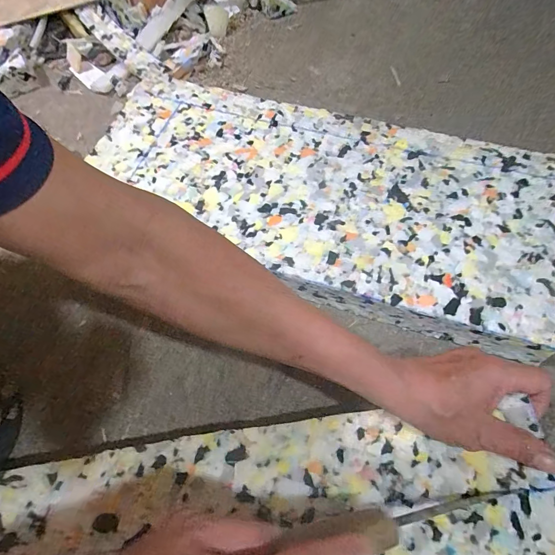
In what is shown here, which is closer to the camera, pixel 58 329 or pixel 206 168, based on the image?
pixel 58 329

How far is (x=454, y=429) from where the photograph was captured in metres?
0.269

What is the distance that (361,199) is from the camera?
0.442 m

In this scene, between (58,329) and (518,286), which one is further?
(58,329)

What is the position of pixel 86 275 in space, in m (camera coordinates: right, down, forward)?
(-0.120, -0.001, 0.230)

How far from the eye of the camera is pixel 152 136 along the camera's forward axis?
1.641ft

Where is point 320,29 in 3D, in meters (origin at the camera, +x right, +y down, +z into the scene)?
(0.086, -0.498, 0.729)

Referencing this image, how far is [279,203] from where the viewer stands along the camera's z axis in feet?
1.452

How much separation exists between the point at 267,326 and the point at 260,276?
0.122ft

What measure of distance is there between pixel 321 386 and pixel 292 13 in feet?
2.376

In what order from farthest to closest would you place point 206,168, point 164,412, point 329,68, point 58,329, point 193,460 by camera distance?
point 329,68 → point 206,168 → point 58,329 → point 164,412 → point 193,460

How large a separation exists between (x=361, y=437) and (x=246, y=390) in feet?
0.417

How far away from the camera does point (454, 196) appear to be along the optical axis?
0.436 meters

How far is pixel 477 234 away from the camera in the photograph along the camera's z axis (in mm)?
409

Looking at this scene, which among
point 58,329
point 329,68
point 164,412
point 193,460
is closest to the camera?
point 193,460

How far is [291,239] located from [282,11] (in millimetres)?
568

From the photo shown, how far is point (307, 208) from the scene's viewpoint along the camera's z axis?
1.438ft

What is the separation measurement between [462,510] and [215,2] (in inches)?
33.47

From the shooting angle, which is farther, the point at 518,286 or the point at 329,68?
the point at 329,68

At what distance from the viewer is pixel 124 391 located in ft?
1.271

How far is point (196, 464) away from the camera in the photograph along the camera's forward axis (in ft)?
1.028

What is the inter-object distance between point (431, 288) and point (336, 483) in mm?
210

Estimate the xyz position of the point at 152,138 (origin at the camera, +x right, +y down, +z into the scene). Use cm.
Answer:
(-17.0, -19.0, 49.9)
